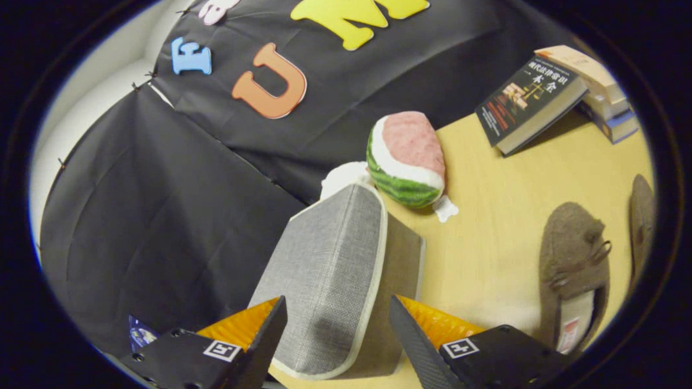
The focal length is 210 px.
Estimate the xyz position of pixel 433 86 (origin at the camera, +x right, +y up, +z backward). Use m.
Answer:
(0.270, 0.387, -0.528)

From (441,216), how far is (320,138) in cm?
62.6

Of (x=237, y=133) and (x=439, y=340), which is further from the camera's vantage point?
(x=237, y=133)

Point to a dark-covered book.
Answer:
(525, 103)

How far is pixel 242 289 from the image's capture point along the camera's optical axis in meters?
0.838

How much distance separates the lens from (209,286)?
0.755 meters

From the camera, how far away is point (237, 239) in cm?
89.0

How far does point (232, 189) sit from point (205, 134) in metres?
0.401

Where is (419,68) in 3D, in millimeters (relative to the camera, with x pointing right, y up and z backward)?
(222, 443, -498)

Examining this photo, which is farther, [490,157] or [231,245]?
[231,245]

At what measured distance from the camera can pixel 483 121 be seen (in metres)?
0.364

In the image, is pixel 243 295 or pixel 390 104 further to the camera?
pixel 243 295

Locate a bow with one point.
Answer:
(573, 267)

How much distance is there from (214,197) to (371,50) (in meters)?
0.959

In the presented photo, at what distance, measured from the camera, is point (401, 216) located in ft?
1.456

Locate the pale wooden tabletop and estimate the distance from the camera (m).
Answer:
(495, 227), 0.249 m

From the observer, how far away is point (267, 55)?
58.6 centimetres

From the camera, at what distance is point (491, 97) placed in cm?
35.1

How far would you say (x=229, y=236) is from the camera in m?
0.875

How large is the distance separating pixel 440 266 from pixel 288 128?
2.636 feet
